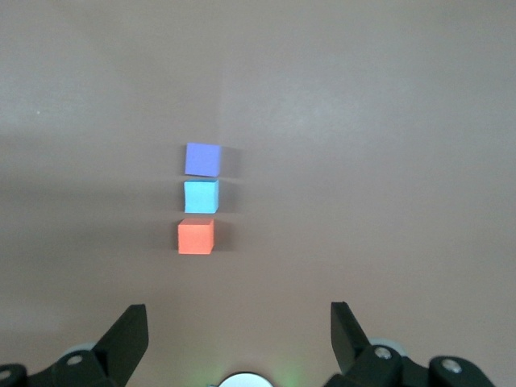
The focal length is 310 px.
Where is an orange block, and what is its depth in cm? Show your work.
Location: (196, 231)
Opposite edges: (178, 236), (214, 236)
Apparent span = 214 - 178 = 36 px
True span ≈ 7.1 cm
Depth = focal length · true span / apparent span = 310 · 7.1 / 36 = 61.1 cm
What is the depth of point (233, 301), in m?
0.72
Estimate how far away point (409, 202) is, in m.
0.68
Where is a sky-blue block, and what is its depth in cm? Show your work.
Location: (201, 191)
Opposite edges: (201, 179), (201, 213)
Apparent span = 213 - 179 = 34 px
True span ≈ 6.8 cm
Depth = focal length · true span / apparent span = 310 · 6.8 / 34 = 62.0 cm
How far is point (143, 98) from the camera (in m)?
0.64
